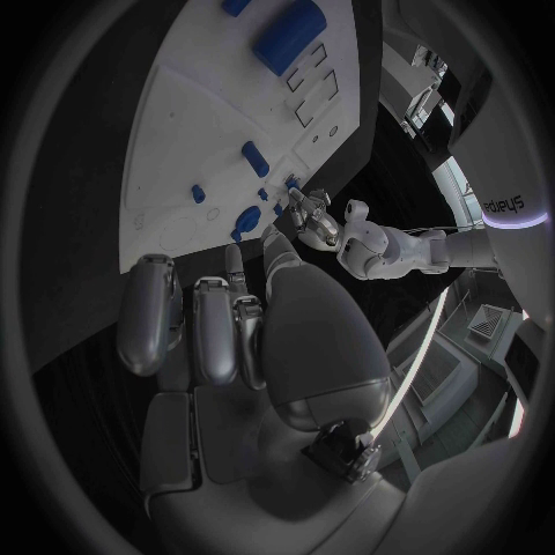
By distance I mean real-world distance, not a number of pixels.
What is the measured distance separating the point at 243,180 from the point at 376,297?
133.0cm

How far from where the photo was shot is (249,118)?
13.1 cm

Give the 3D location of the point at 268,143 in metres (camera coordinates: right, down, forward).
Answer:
(-0.006, -0.139, 0.174)

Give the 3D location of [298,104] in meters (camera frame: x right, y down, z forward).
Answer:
(0.030, -0.164, 0.139)

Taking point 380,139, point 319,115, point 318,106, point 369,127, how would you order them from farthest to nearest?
point 380,139 > point 369,127 > point 319,115 > point 318,106

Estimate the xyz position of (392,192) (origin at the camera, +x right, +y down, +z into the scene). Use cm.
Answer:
(109.5, -62.3, 110.1)

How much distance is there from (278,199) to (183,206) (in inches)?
9.14

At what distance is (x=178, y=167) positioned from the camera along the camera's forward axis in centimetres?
11.9

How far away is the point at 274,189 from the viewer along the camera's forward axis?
305mm

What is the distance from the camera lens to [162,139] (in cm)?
8.7

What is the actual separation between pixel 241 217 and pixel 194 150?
18.1 centimetres

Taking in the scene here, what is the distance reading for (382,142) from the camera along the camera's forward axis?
1013 millimetres

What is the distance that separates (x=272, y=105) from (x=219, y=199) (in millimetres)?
122

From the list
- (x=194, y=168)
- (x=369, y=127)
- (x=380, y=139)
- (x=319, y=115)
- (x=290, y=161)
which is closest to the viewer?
(x=194, y=168)

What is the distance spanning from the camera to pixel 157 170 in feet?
0.343

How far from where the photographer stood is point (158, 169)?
0.343 feet

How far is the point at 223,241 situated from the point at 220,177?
174 mm

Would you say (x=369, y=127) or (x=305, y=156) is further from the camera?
(x=369, y=127)

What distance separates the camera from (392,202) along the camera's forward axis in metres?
1.123

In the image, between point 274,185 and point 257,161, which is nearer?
point 257,161

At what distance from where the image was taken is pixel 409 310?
3.528 ft

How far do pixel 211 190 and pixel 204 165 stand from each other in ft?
0.121
